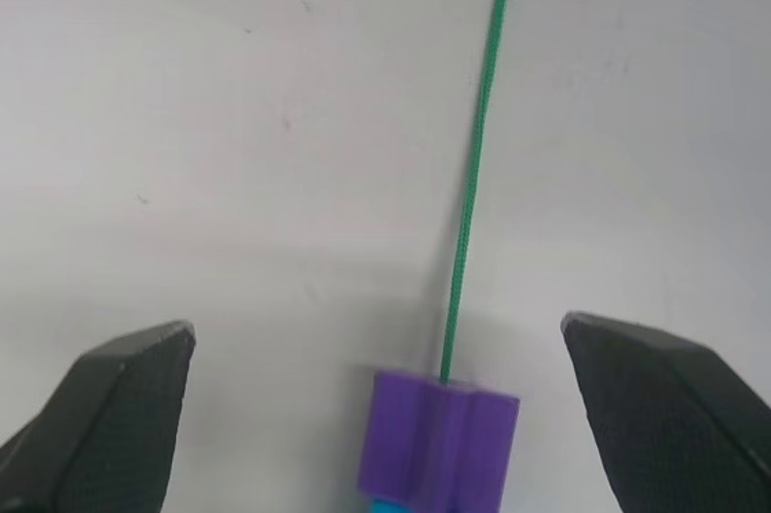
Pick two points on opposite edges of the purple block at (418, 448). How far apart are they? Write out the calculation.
Physical span ≈ 3.0 cm
Opposite edges: (366, 438), (507, 465)
Span in pixels = √((507 - 366)² + (465 - 438)²) = 144 px
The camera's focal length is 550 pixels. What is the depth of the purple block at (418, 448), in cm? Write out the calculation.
Depth = focal length · physical span / span in pixels = 550 · 3.0 / 144 = 11.5 cm
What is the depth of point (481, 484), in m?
0.112
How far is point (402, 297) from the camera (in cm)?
13.6
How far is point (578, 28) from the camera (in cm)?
13.7
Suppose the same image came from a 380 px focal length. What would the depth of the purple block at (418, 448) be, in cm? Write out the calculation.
Depth = focal length · physical span / span in pixels = 380 · 3.0 / 144 = 7.9 cm
